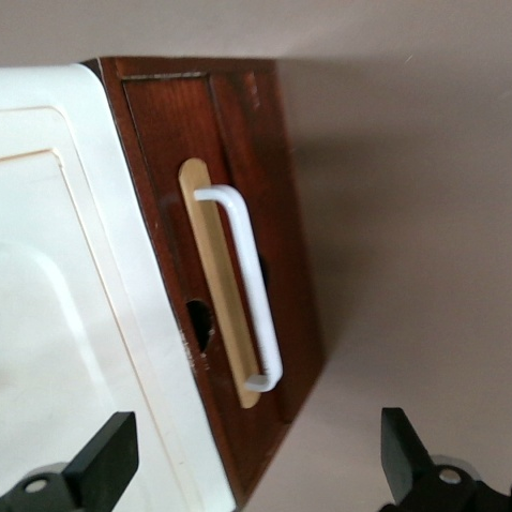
Question: pointing at the white handle: required horizontal and vertical move
Answer: Left 2.8 cm, up 7.7 cm.

Question: Give the along-axis distance from the fingertip plane to the white handle.
Answer: Approx. 12.9 cm.

